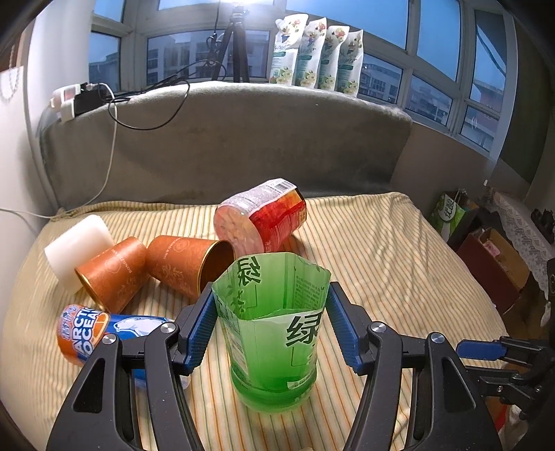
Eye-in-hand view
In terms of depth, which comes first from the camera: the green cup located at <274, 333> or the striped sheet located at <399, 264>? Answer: The green cup is nearer.
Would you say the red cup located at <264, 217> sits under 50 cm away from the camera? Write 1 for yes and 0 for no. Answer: 1
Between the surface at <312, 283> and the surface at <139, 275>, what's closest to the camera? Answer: The surface at <312, 283>.
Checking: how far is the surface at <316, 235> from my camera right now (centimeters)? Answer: I'd say 31.5 cm.
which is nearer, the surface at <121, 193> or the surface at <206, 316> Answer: The surface at <206, 316>, by the look of it.
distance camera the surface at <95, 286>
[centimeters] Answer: Looks like 14.2 cm.
